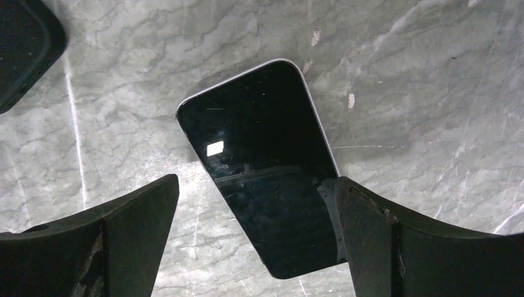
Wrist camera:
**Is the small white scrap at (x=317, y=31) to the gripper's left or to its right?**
right

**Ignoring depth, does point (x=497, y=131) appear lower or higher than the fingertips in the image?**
higher

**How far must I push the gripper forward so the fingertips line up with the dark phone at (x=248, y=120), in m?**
0.024

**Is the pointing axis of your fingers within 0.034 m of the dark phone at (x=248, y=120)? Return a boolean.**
true

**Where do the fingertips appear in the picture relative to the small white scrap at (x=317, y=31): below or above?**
below

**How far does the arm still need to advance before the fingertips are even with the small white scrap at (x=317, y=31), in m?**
0.050

